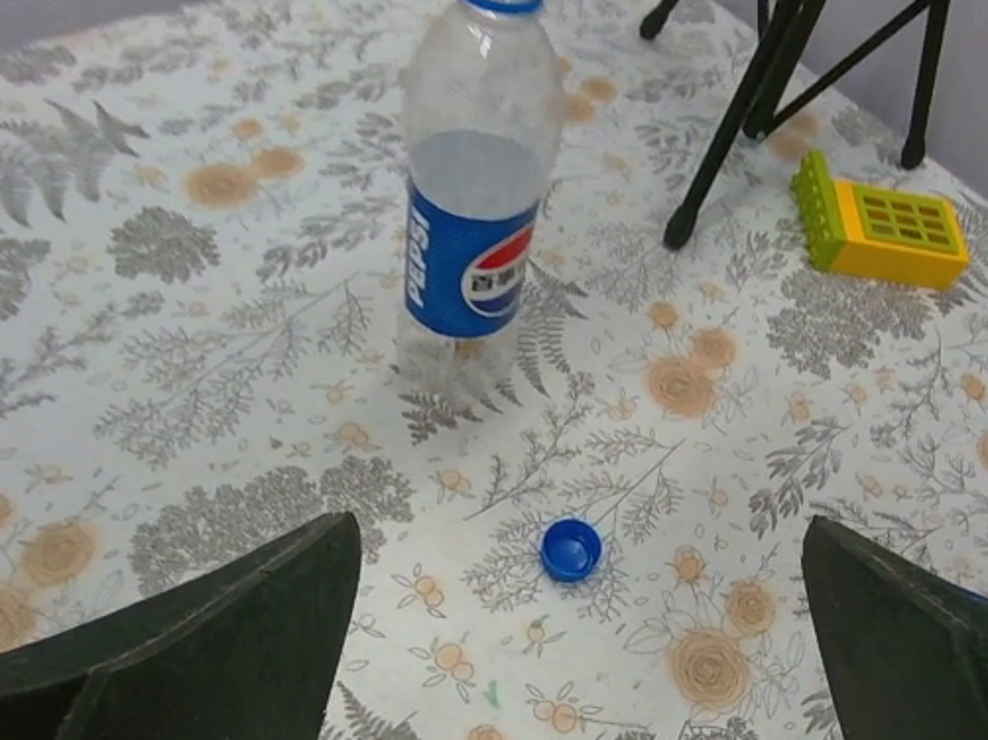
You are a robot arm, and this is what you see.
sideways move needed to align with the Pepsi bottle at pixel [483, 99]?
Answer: Left by 1.5 in.
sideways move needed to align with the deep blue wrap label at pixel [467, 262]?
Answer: Left by 2.1 in.
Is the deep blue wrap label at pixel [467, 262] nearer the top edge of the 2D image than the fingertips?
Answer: Yes.
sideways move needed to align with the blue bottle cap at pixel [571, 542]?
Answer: Left by 0.3 in.
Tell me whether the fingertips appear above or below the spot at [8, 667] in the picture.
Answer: Above.
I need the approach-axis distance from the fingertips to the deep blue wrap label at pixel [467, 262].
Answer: 7.6 in.
